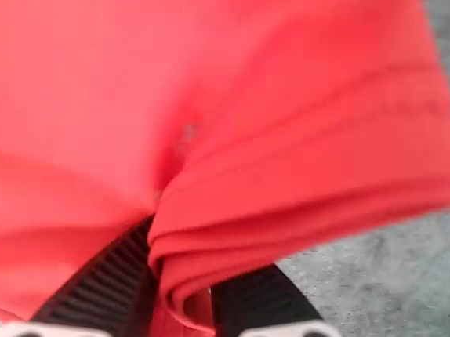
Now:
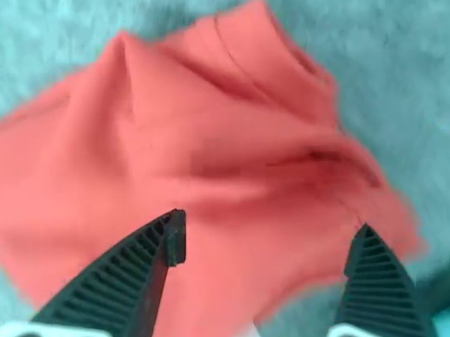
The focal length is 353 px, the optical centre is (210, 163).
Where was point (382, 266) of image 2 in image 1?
on the gripper
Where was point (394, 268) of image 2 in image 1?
on the gripper
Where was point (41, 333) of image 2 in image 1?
on the gripper
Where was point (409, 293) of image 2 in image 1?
on the gripper
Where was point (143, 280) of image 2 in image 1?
on the gripper
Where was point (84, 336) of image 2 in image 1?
on the gripper
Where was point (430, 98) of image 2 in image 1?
out of view
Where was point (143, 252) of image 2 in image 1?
on the gripper
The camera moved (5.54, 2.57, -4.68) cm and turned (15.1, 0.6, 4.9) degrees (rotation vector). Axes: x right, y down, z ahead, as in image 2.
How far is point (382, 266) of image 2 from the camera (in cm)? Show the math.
In image 1: it moves with the camera, so can't triangulate
Depth by eye ≈ 9.6 cm
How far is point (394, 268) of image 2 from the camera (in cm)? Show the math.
In image 1: it moves with the camera, so can't triangulate
Depth by eye ≈ 9.4 cm
